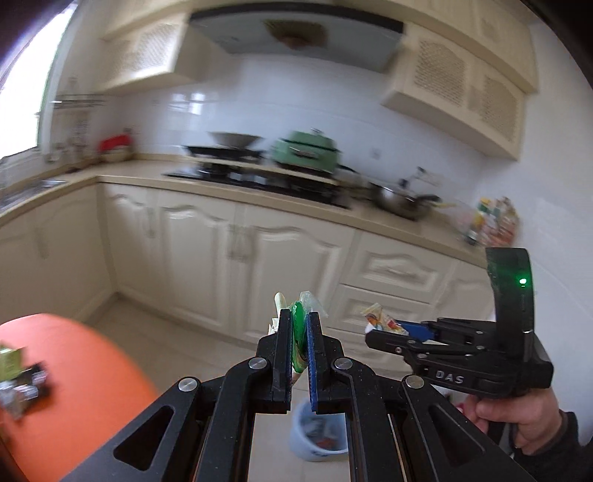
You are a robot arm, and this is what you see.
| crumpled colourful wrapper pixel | (378, 319) |
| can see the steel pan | true |
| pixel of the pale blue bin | (321, 434) |
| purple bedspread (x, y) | not in view |
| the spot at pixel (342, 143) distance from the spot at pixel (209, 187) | 71.2 cm |
